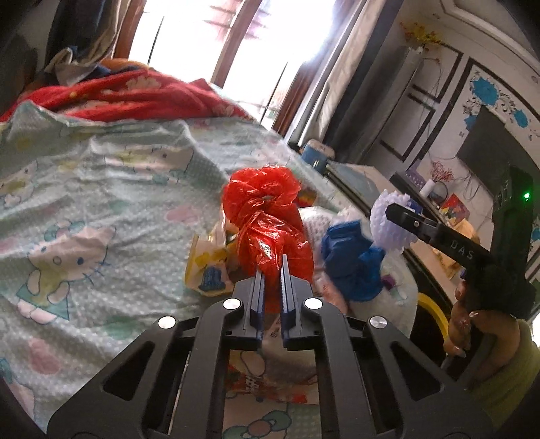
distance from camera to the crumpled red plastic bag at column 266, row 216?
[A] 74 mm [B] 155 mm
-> B
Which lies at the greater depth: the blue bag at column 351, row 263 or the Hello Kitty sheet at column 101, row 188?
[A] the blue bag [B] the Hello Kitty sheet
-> B
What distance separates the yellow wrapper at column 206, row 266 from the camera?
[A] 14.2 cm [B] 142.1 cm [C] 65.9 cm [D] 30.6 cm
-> A
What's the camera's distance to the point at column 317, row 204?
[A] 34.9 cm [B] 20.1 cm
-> A
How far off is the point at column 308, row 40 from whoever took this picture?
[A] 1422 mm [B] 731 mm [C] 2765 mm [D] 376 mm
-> A
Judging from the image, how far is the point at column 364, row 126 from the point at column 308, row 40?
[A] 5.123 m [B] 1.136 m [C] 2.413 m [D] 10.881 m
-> B
